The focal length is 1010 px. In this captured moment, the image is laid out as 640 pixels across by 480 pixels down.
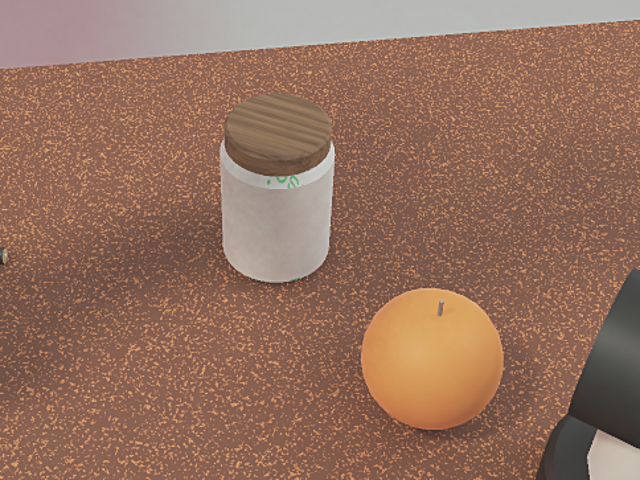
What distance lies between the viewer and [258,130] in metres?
0.55

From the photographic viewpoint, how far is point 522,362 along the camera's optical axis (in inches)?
22.47

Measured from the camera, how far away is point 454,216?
2.150 feet

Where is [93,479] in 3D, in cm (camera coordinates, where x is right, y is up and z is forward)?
(-11.4, -12.0, 50.5)

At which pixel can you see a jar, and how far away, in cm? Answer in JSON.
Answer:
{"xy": [277, 187], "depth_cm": 54.7}

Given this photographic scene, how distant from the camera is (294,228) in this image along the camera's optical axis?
570mm

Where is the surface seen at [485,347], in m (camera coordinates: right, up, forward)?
(0.082, -0.053, 0.502)

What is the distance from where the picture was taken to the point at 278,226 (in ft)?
1.86

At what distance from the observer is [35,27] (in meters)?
1.93

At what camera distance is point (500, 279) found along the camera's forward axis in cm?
61.6

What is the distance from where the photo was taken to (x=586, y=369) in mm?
415
